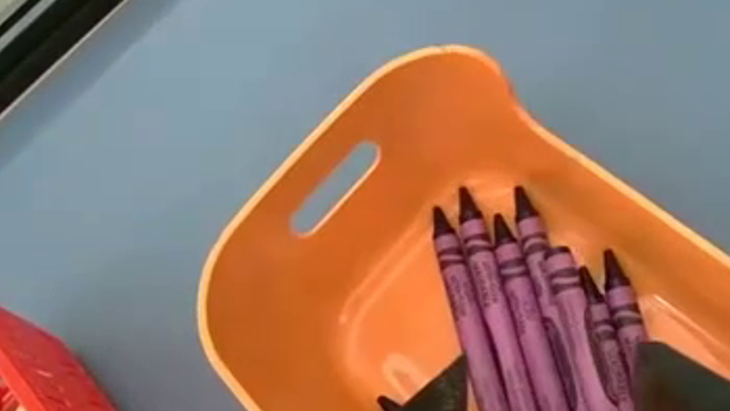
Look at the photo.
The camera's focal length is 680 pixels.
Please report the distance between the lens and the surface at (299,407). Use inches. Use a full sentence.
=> The surface at (299,407) has a depth from the camera of 7.2 in.
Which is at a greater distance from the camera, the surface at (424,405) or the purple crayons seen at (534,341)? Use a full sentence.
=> Comparing the purple crayons seen at (534,341) and the surface at (424,405), the more distant object is the purple crayons seen at (534,341).
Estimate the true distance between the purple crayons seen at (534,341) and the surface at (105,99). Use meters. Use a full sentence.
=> The actual distance between the purple crayons seen at (534,341) and the surface at (105,99) is close to 0.216 m.
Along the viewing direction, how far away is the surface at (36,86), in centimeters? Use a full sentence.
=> The camera is separated from the surface at (36,86) by 32.9 cm.
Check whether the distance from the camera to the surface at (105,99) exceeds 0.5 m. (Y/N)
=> N
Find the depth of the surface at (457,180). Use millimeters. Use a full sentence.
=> From where the picture was taken, the surface at (457,180) is about 222 mm away.
